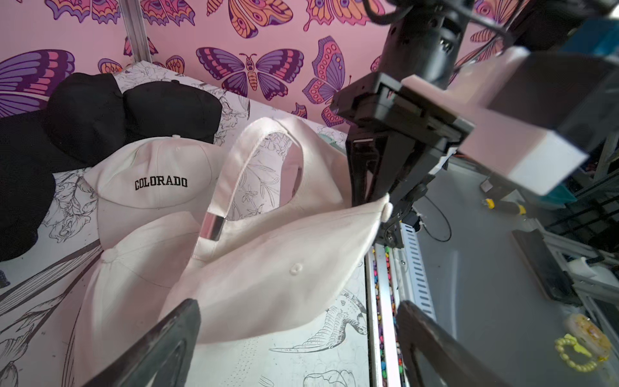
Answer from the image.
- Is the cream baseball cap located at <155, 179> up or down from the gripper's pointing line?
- down
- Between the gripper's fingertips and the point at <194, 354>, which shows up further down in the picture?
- the point at <194, 354>
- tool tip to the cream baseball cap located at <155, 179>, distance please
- 14.3 inches
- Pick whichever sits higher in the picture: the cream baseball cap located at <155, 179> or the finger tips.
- the cream baseball cap located at <155, 179>
